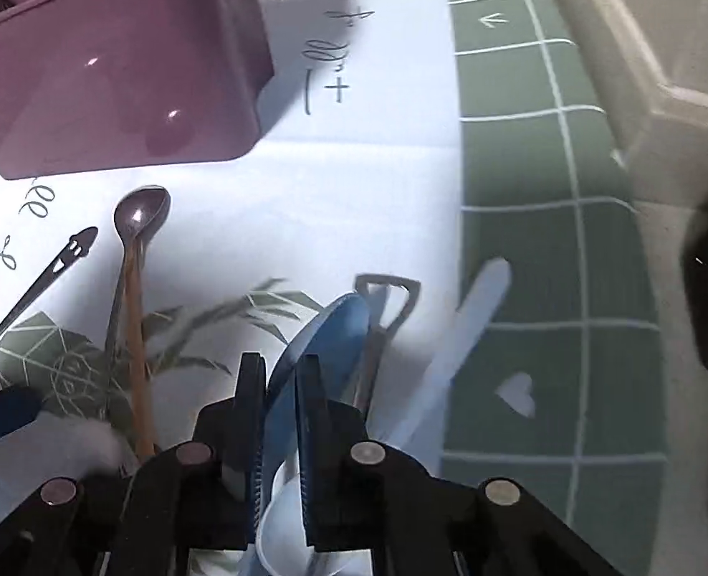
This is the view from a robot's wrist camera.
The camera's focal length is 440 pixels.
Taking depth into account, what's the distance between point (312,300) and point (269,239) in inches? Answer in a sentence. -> The real-world distance between point (312,300) and point (269,239) is approximately 1.3 inches.
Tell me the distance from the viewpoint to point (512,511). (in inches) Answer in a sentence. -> The depth of point (512,511) is 2.7 inches.
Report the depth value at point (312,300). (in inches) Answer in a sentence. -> In camera coordinates, point (312,300) has a depth of 6.5 inches.
